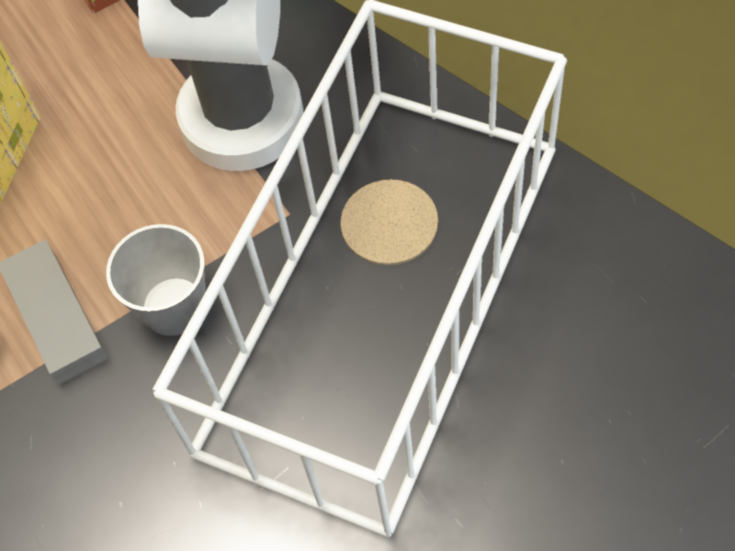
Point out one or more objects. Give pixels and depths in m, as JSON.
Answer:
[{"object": "block", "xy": [52, 312], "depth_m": 1.043}]

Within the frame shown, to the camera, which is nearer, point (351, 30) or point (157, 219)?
point (351, 30)

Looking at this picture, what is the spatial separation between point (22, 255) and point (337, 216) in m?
0.293

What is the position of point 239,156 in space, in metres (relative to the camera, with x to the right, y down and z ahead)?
(-0.122, -0.113, 1.106)

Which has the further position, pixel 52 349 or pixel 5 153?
pixel 5 153

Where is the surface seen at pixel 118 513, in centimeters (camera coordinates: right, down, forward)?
(-20.8, 20.0, 97.6)

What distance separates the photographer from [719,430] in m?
0.975

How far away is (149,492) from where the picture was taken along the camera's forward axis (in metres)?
0.983

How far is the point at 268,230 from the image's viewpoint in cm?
109.8

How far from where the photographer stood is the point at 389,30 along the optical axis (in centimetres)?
214.0

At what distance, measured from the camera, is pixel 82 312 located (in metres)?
1.041

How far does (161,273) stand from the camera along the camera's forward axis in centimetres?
106.5

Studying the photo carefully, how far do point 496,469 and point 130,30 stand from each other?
23.85 inches

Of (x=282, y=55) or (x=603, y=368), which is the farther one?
(x=282, y=55)

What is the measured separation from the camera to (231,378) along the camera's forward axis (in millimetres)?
1017

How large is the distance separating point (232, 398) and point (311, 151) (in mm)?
264

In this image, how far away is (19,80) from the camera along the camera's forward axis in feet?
3.686

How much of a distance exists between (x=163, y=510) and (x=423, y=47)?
132.3cm
